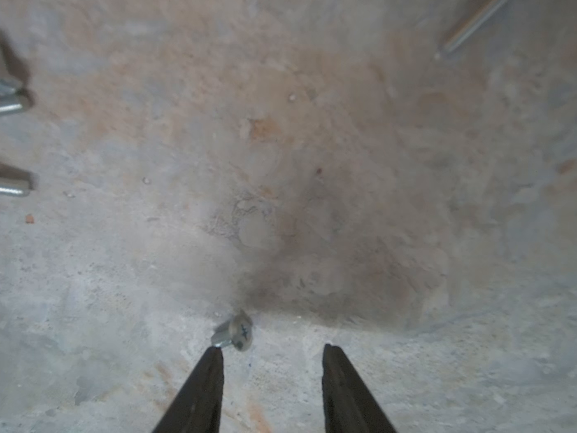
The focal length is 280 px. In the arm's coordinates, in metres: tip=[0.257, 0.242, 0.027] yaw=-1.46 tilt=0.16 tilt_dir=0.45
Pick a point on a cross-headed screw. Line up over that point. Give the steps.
Cross-headed screw: pixel (238, 332)
Spot straight below the gripper: (276, 326)
Gap right in the picture ≈ -0.015 m
Gap up in the picture ≈ -0.001 m
Picture right, in the arm's axes = (cos(yaw), sin(yaw)) = (cos(-1.46), sin(-1.46)) = (0.111, -0.994)
Picture up, in the arm's axes = (-sin(yaw), cos(yaw)) = (0.994, 0.111)
Move = gap right × picture right + gap up × picture up = -0.015 × (0.111, -0.994) + (-0.001) × (0.994, 0.111) = (-0.003, 0.015) m
New position = tip + move = (0.257, 0.242) + (-0.003, 0.015) = (0.254, 0.257) m
Distance to move = √((-0.003)² + 0.015²) = 0.015 m
Lined up already (within 0.02 m)? 0.015 < 0.02, so yes
